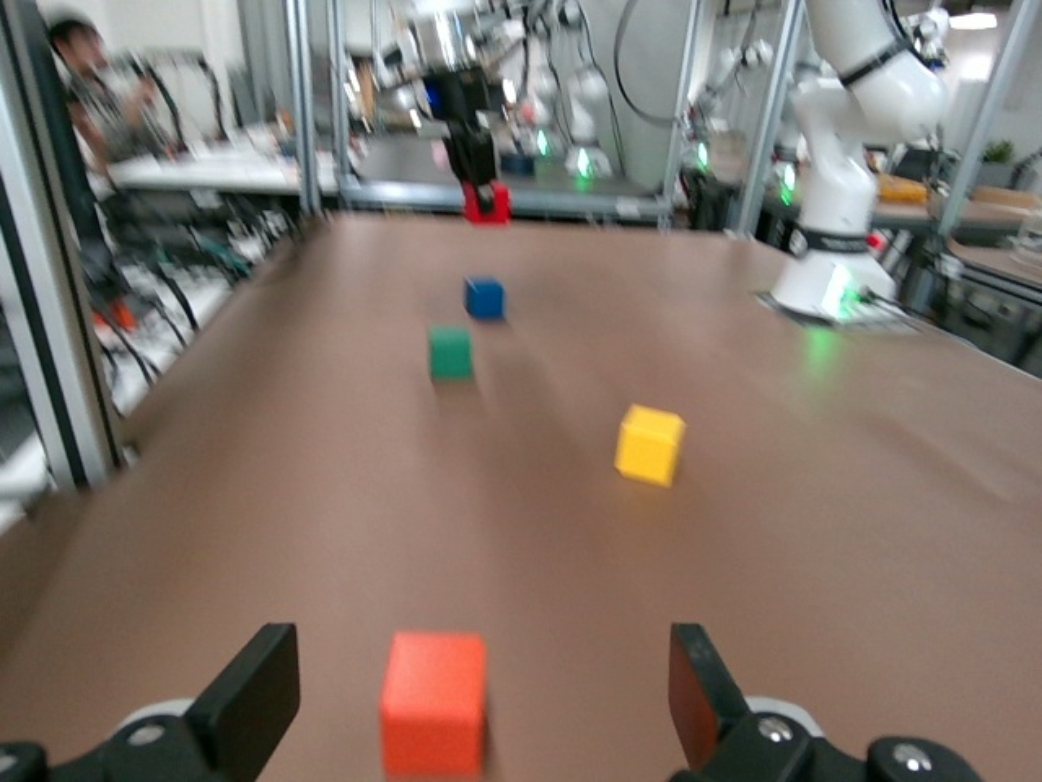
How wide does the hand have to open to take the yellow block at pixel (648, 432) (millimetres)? I'd say 55 millimetres.
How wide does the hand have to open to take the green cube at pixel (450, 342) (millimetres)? I'd say 49 millimetres.
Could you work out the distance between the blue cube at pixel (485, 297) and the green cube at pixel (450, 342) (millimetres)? approx 238 millimetres
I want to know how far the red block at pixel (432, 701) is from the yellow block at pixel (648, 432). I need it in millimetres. Roughly 338 millimetres.
